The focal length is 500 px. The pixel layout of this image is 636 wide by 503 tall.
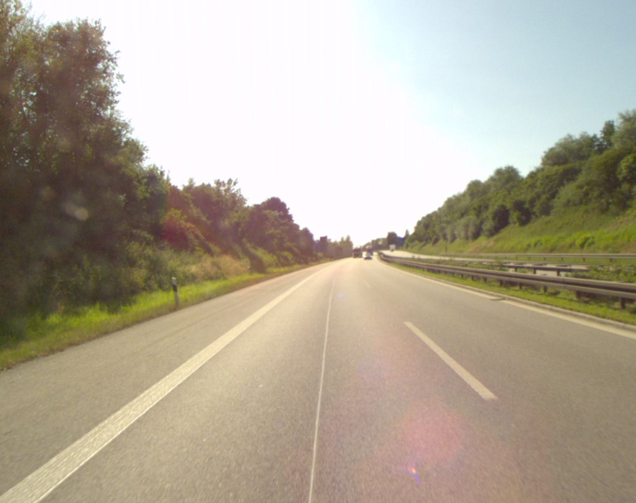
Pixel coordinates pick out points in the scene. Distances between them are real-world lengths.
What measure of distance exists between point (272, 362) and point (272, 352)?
82cm

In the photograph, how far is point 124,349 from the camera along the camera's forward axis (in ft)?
31.0

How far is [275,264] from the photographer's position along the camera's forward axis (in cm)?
6184

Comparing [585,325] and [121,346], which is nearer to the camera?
[121,346]

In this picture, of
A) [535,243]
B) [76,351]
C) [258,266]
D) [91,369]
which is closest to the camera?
[91,369]

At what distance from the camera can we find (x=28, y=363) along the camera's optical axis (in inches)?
321

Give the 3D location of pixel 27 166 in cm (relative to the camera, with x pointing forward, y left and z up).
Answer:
(2278, 1313, 382)

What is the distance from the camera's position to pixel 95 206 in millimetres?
28007

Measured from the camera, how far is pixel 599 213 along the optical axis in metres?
54.1

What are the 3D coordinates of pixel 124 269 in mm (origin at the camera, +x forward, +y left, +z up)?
(21899, 8441, -793)

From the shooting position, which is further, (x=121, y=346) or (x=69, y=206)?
(x=69, y=206)

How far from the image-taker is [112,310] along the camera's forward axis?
17.3 metres

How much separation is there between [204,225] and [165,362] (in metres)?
36.5

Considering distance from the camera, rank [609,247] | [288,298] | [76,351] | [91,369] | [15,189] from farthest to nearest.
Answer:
1. [609,247]
2. [15,189]
3. [288,298]
4. [76,351]
5. [91,369]

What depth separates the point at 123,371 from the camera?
751cm

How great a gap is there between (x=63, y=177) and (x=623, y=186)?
54.0 meters

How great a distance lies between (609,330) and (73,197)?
79.1ft

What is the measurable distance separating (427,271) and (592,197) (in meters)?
32.0

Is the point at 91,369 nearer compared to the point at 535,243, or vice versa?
the point at 91,369

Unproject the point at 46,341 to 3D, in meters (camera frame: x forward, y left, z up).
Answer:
(10.49, 5.70, -1.89)

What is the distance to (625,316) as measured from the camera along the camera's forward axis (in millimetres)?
10682

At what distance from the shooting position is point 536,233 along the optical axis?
6855cm

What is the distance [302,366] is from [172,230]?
30826 mm
